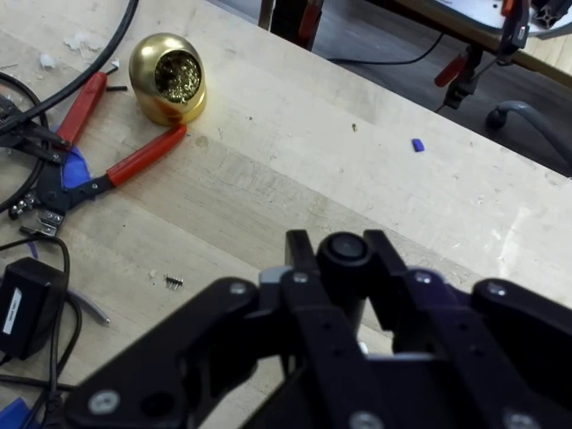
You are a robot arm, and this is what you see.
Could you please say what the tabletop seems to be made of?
Light-coloured wood
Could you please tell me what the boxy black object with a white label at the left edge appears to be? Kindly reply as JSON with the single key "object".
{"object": "power adapter"}
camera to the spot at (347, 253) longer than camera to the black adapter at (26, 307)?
no
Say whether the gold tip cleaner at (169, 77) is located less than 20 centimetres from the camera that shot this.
no
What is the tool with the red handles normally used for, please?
Stripping or cutting wires
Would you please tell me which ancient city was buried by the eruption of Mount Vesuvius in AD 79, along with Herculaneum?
The ancient Roman city of Pompeii was buried by that eruption.
